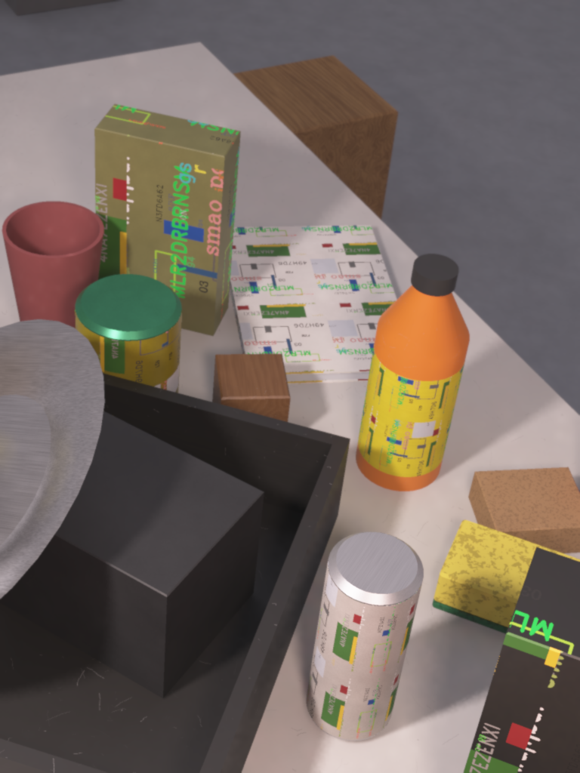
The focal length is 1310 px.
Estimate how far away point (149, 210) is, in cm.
100.3
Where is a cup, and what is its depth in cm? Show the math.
Location: (52, 275)
Edges: (7, 257), (99, 268)
Size in the image = sqrt((99 - 7)**2 + (268 - 257)**2) = 93 px
Actual size ~ 6.8 cm
Distance from the camera = focal length * actual size / size in the image = 1310 * 6.8 / 93 = 95.8 cm
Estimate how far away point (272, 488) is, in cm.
91.3
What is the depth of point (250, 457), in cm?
90.1
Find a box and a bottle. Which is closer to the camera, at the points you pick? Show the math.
Box: pixel (168, 206), depth ~ 99.6 cm
Bottle: pixel (414, 380), depth ~ 88.1 cm
Depths: 88.1 < 99.6
Closer: bottle
